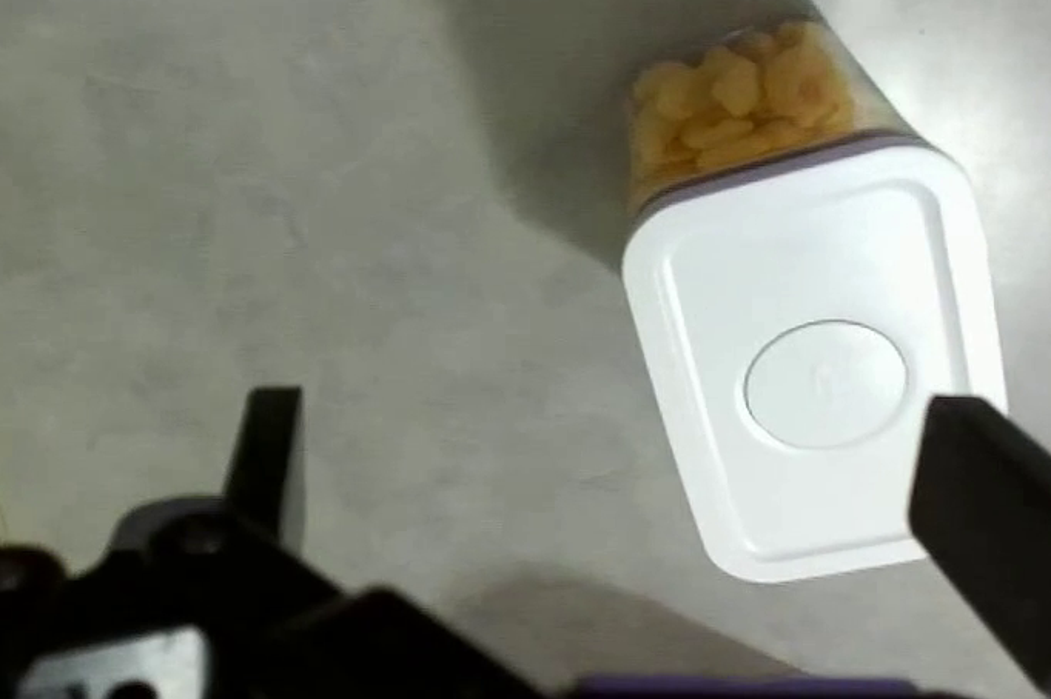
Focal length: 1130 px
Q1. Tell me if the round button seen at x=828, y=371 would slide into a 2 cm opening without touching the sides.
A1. No

